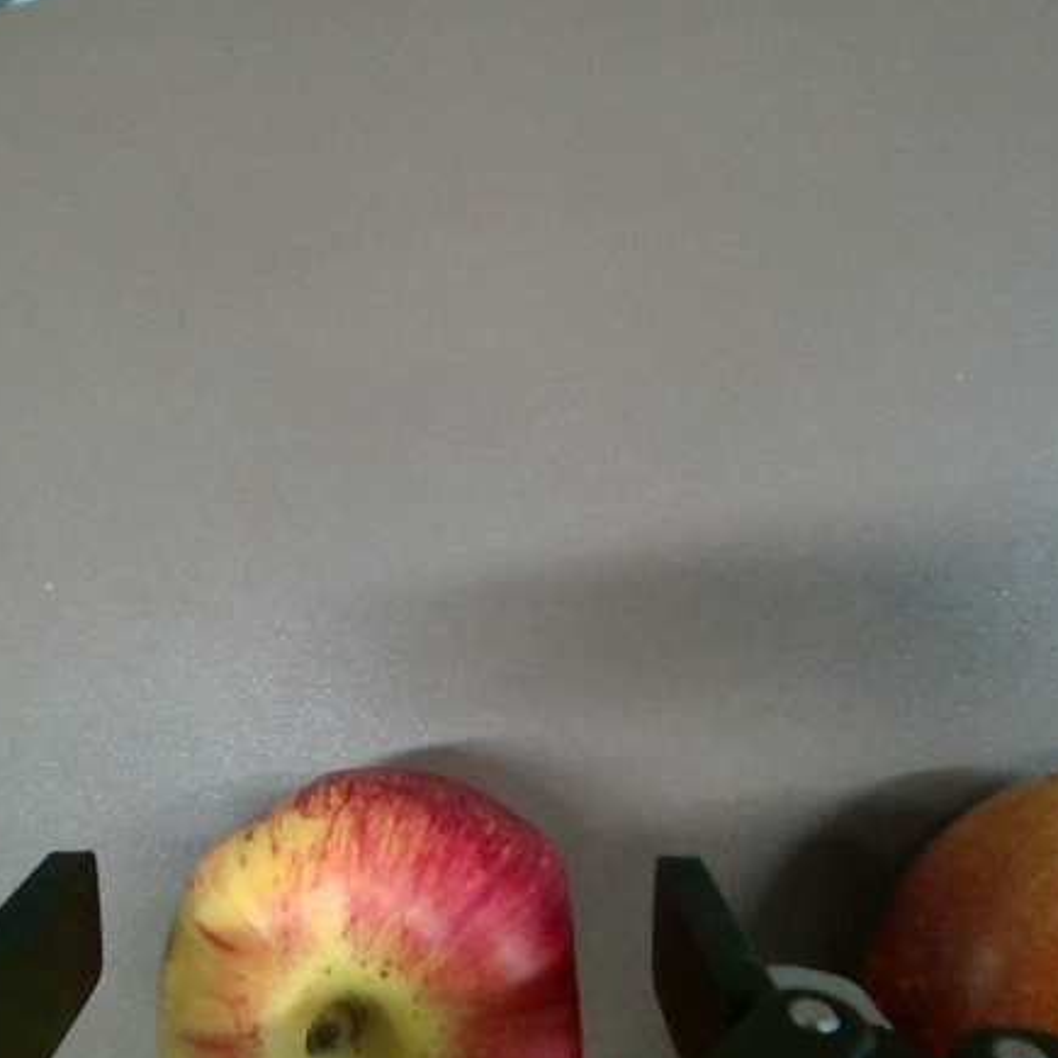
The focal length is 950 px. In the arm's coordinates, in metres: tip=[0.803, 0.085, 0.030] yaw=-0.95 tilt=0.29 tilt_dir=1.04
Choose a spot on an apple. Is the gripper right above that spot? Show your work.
Apple: pixel (373, 957)
Going straight down, the gripper lands at: (376, 909)
Offset right in the image ≈ 0.006 m
Offset up in the image ≈ 0.000 m
Image right, in the arm's axes = (cos(yaw), sin(yaw)) = (cos(-0.95), sin(-0.95)) = (0.582, -0.813)
Image up, in the arm's axes = (-sin(yaw), cos(yaw)) = (0.813, 0.582)
Move = offset right × image right + offset up × image up = 0.006 × (0.582, -0.813) + 0.000 × (0.813, 0.582) = (0.003, -0.005) m
Target = tip + move = (0.803, 0.085) + (0.003, -0.005) = (0.806, 0.080) m
Length of the move = √(0.003² + (-0.005)²) = 0.006 m
Lined up (within 0.02 m)? 0.006 < 0.02, so yes
